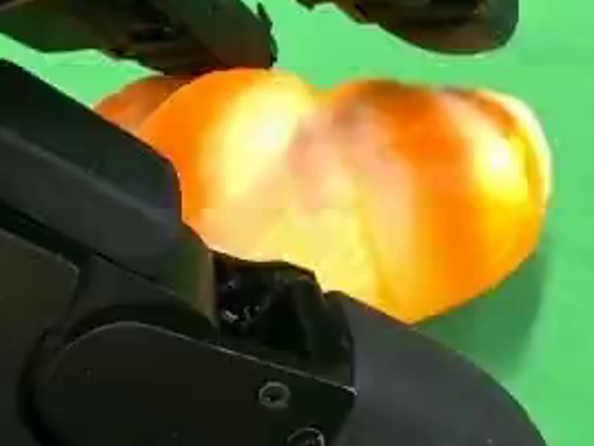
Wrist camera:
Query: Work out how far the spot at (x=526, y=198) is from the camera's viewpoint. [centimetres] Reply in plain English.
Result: The range from the camera to the spot at (x=526, y=198) is 17.3 cm.
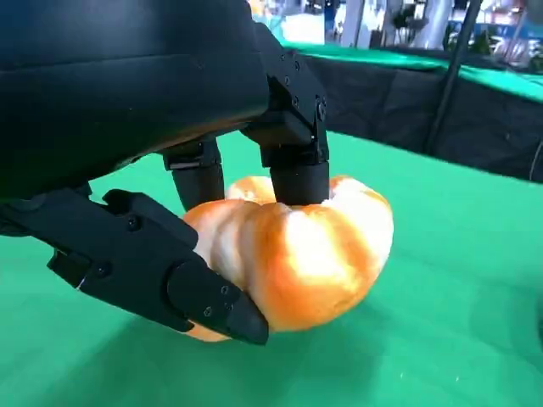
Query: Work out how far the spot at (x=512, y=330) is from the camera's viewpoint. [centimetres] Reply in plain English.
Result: The range from the camera to the spot at (x=512, y=330) is 18.9 cm.
